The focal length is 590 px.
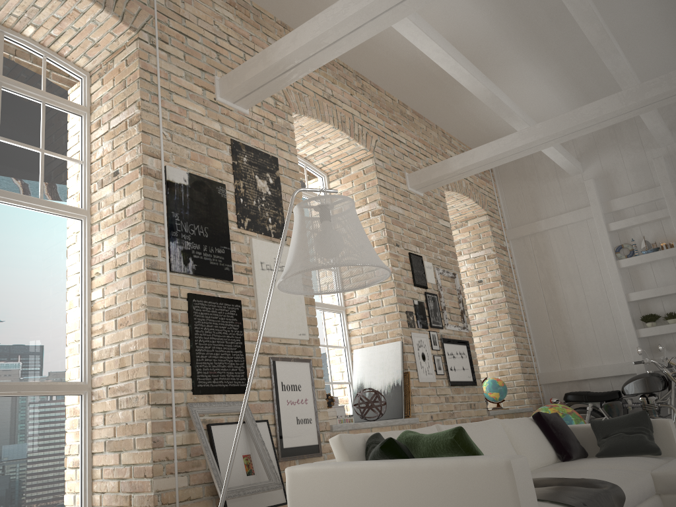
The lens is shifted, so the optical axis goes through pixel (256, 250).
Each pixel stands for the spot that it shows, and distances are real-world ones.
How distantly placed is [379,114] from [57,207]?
14.0 feet

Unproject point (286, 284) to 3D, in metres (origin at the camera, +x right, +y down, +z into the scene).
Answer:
(0.12, 0.14, 2.42)

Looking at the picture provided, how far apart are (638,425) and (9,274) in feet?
15.0

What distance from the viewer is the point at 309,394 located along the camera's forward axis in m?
4.68

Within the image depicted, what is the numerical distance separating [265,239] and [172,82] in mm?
1428

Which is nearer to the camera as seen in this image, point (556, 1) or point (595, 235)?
point (556, 1)

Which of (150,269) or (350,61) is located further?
(350,61)

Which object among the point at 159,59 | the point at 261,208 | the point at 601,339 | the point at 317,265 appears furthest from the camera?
the point at 601,339

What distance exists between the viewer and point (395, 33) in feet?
20.7

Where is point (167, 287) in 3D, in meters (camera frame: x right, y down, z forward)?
(-0.59, 0.25, 3.90)

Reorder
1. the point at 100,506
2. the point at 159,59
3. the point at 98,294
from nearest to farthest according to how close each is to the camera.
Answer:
the point at 100,506
the point at 98,294
the point at 159,59

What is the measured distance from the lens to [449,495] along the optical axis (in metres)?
2.22

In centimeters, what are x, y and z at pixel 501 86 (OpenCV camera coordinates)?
(312, -209, 752)

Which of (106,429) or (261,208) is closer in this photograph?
(106,429)

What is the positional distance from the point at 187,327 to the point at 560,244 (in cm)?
701

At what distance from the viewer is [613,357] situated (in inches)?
319

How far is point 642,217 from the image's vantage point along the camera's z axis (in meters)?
8.02

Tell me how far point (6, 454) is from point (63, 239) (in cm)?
148

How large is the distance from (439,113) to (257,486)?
604 centimetres

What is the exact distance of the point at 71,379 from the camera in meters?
3.99

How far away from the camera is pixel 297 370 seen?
4656 millimetres

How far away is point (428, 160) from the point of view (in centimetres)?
778

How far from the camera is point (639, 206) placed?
8186mm
